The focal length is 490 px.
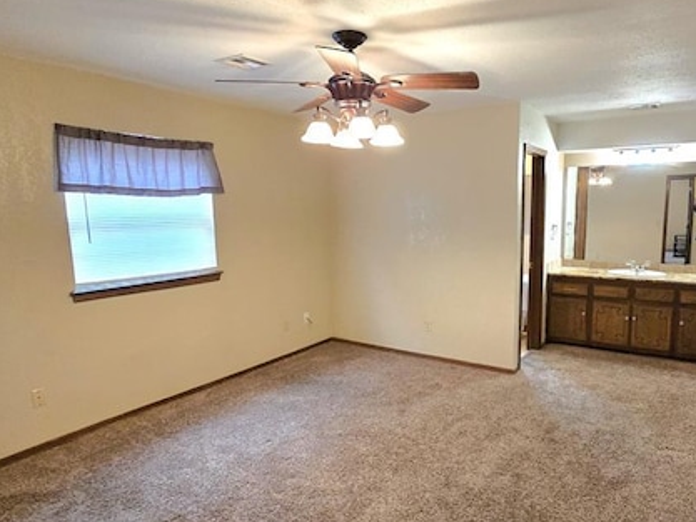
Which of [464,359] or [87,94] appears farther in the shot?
[464,359]

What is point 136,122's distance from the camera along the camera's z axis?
3.64 meters

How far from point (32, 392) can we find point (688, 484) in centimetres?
384

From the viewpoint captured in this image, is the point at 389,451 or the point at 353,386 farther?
the point at 353,386

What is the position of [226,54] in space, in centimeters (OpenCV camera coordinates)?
(-65, -114, 281)

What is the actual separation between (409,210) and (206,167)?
6.05 ft

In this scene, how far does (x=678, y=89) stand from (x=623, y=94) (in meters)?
0.37

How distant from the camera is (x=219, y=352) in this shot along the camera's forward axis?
4314mm

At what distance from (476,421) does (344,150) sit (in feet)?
9.81

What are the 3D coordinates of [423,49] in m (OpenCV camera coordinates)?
(0.41, -1.13, 2.58)

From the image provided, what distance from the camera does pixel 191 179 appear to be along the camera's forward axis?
3.95 m

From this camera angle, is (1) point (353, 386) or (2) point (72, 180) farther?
(1) point (353, 386)

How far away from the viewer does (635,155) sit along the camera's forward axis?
470 centimetres

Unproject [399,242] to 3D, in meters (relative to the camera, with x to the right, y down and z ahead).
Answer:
(0.54, -0.18, 4.81)

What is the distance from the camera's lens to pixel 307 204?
198 inches

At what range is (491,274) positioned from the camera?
13.8 ft

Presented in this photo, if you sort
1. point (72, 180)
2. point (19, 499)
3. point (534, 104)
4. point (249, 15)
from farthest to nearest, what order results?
1. point (534, 104)
2. point (72, 180)
3. point (19, 499)
4. point (249, 15)

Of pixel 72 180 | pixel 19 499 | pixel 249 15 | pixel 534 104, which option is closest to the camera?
pixel 249 15

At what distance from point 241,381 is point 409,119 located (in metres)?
2.80

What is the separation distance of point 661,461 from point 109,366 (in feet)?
11.9

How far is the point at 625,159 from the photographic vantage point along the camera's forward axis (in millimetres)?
4766

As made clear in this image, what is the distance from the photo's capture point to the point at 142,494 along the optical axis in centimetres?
273

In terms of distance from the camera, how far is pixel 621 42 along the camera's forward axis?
2.36m
